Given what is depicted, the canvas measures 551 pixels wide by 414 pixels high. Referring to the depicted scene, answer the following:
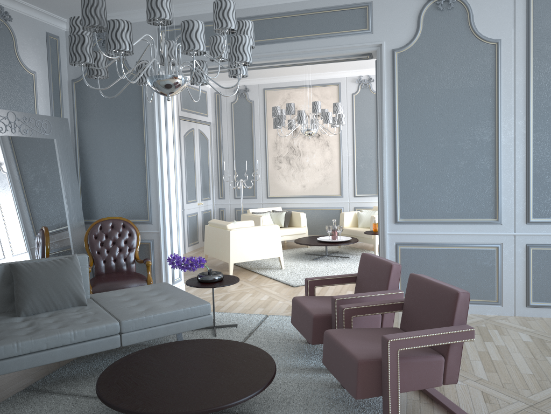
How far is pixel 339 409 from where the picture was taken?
2.41 meters

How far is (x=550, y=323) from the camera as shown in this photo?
362 cm

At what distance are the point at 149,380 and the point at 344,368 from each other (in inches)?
36.8

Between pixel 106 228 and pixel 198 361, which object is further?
pixel 106 228

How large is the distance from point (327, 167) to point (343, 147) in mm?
402

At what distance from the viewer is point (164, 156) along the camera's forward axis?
15.0ft

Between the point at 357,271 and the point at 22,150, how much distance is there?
3.68 metres

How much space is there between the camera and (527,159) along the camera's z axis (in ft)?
12.2

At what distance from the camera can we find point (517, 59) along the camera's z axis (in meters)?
3.68

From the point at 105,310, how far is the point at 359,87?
5672 mm

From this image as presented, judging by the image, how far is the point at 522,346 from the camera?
3.18 metres

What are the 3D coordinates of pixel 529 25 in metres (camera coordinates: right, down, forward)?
(1.94, -1.32, 3.63)

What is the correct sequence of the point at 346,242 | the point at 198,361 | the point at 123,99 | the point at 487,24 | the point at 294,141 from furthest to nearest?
1. the point at 294,141
2. the point at 346,242
3. the point at 123,99
4. the point at 487,24
5. the point at 198,361

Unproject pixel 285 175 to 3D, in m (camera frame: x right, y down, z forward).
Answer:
(0.18, -0.39, 7.99)

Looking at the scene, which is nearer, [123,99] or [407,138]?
[407,138]

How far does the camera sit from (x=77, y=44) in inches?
93.1

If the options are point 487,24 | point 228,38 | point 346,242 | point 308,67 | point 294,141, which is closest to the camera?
point 487,24

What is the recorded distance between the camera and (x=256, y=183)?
26.7 feet

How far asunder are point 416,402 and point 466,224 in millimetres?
1824

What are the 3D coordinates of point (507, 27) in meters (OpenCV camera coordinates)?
(1.80, -1.32, 3.69)

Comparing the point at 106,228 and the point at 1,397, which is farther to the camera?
the point at 106,228

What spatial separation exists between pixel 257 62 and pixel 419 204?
1.88 metres

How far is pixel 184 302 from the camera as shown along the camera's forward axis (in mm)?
3173
